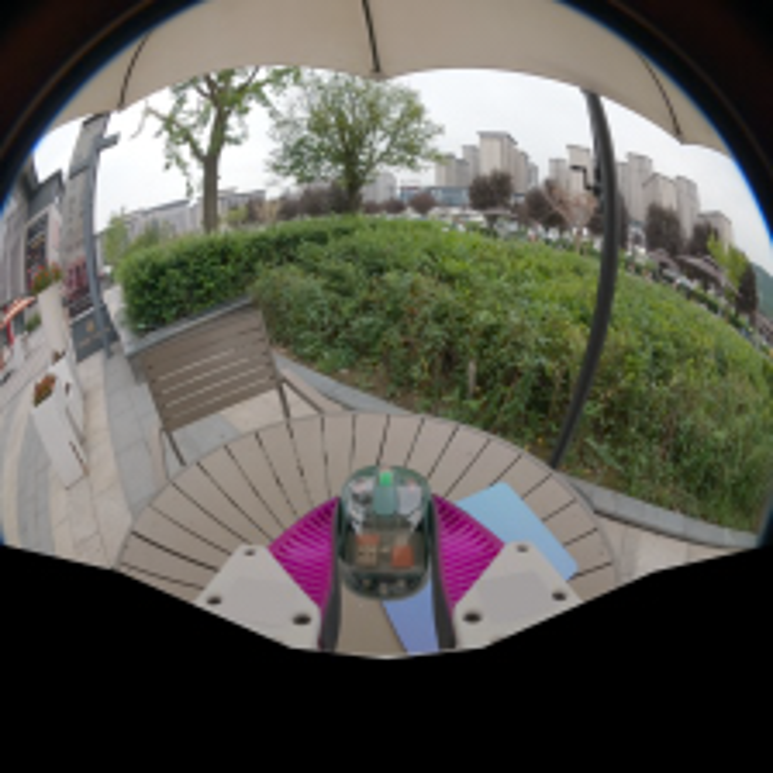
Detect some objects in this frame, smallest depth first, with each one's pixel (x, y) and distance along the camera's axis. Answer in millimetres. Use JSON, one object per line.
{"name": "light blue paper", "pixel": [502, 512], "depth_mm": 410}
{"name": "brown slatted chair", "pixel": [226, 360], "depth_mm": 934}
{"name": "green hedge", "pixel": [194, 274], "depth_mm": 2570}

